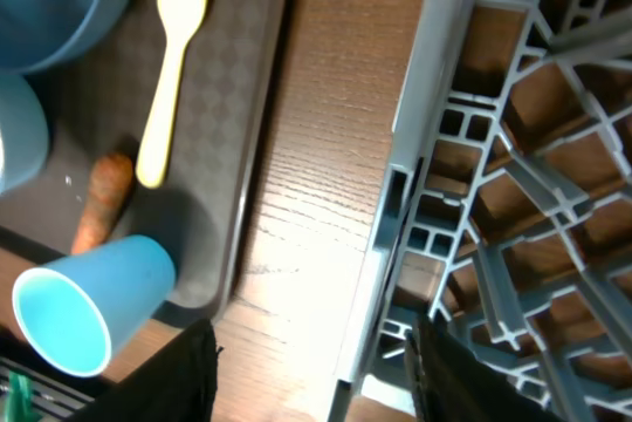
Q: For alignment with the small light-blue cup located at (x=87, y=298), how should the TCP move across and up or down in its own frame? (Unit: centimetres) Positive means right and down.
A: [-12.9, 6.8]
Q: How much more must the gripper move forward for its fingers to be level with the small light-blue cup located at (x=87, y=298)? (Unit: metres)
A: 0.107
